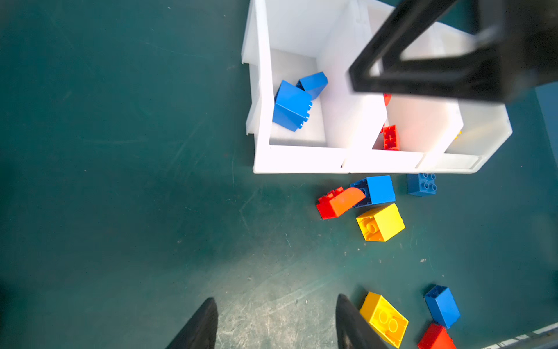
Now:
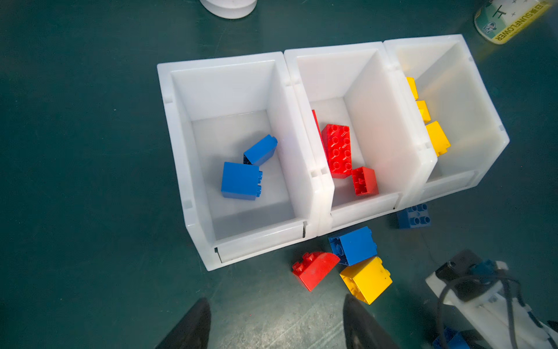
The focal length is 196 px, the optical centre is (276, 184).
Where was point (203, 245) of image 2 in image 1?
[260, 137]
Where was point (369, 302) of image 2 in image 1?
[385, 239]
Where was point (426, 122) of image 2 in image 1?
hidden
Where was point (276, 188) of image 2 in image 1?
[315, 129]
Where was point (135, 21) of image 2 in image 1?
out of view
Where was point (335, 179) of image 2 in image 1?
hidden
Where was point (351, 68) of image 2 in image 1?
hidden
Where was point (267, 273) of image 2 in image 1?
[294, 200]
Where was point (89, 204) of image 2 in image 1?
[129, 85]
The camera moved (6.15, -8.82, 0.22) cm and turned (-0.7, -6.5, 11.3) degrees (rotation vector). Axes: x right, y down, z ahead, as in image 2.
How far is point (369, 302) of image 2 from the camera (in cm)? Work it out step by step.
Same point in image 1: (385, 239)
Lens distortion: small, but non-square pixels can throw off triangulation
Depth: about 21.2 cm
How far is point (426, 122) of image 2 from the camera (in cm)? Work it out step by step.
Same point in image 1: hidden, so can't triangulate
Depth: about 30.0 cm
